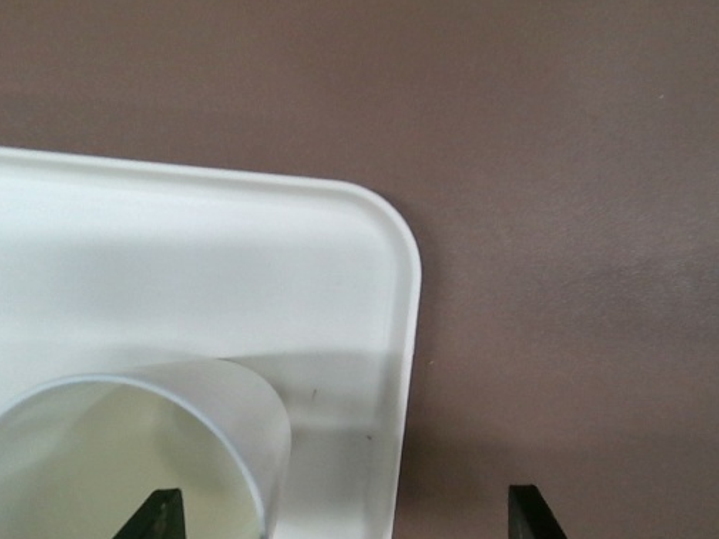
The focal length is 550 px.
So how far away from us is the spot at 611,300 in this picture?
Looks like 7.9 in.
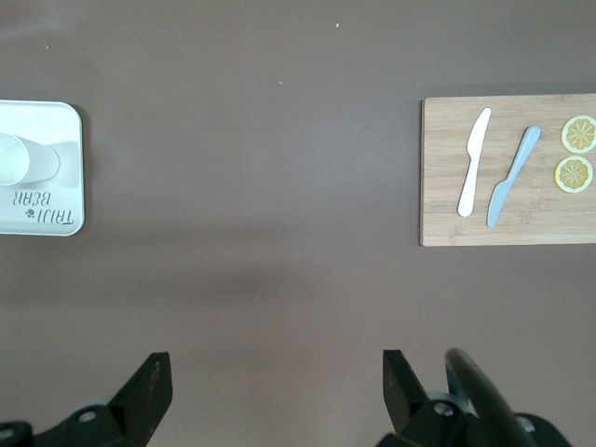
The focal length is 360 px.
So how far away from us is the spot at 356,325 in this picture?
Looks like 24.5 in.
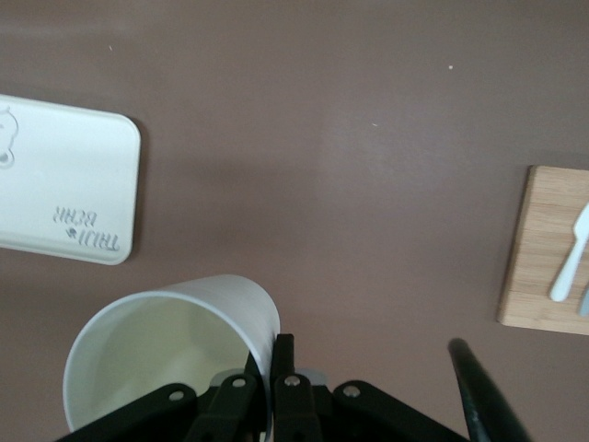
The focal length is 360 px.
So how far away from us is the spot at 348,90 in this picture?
Looks like 19.4 in.
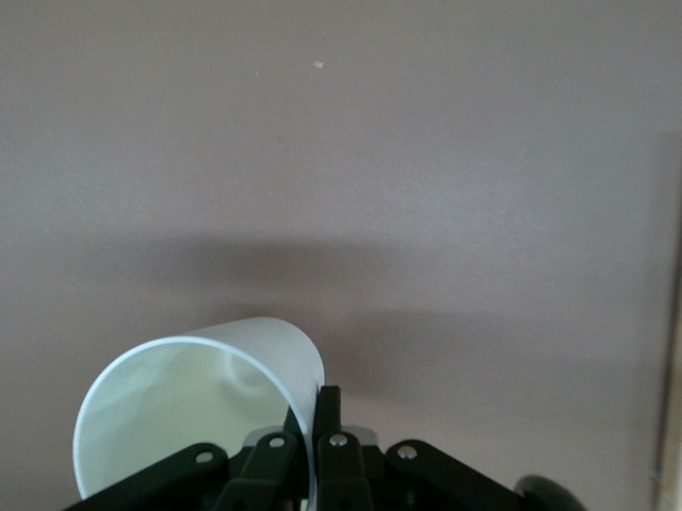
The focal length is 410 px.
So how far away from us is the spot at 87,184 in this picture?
Looks like 10.8 in.
